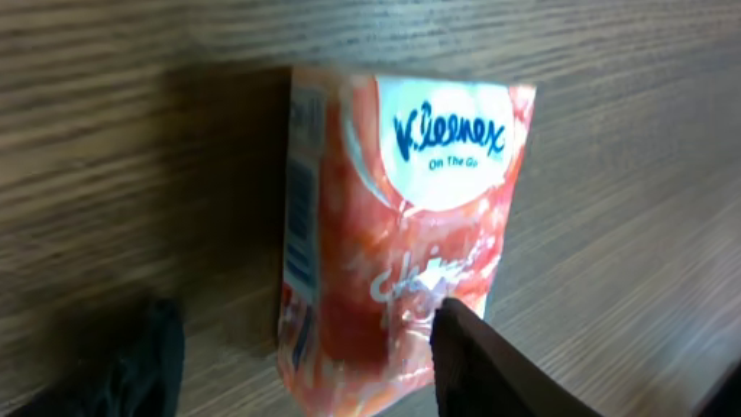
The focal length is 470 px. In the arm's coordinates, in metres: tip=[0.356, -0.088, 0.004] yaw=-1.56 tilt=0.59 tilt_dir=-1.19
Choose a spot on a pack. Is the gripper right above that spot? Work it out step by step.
Pack: at (404, 259)
Spot straight below the gripper: (306, 323)
Offset right in the image ≈ 0.016 m
Offset up in the image ≈ 0.014 m
Image right, in the arm's axes = (cos(yaw), sin(yaw)) = (cos(-1.56), sin(-1.56)) = (0.011, -1.000)
Image up, in the arm's axes = (-sin(yaw), cos(yaw)) = (1.000, 0.011)
Move = offset right × image right + offset up × image up = 0.016 × (0.011, -1.000) + 0.014 × (1.000, 0.011) = (0.014, -0.016) m
Target = tip + move = (0.356, -0.088) + (0.014, -0.016) = (0.370, -0.104) m
Length of the move = √(0.014² + (-0.016)²) = 0.021 m
Lined up (within 0.02 m)? 0.021 ≥ 0.02, so no
